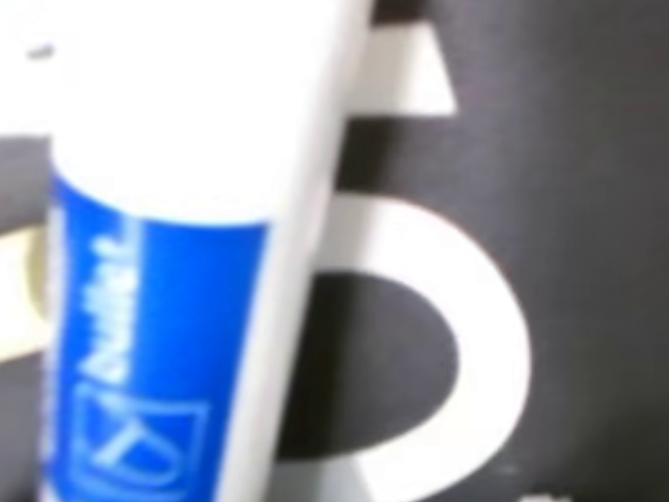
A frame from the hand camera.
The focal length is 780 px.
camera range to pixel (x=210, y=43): 4.4 centimeters.
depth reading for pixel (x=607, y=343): 7.3 centimeters.
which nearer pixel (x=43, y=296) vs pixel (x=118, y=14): Pixel (x=118, y=14).
